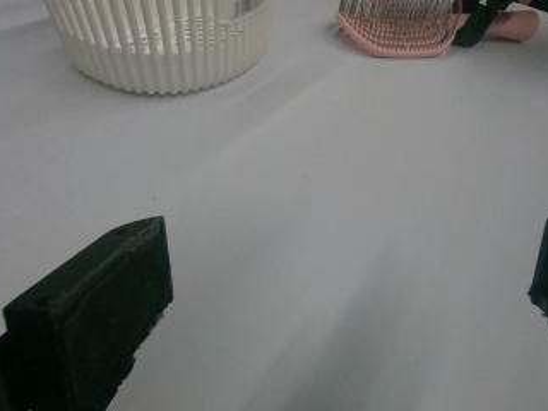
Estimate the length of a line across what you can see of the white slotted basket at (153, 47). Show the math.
Actual span ≈ 13.0 cm
Edges: (65, 47), (266, 47)
Span in pixels = 266 − 65 = 201 px
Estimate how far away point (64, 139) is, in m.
0.211
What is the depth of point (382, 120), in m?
0.270
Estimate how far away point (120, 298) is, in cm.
7.1
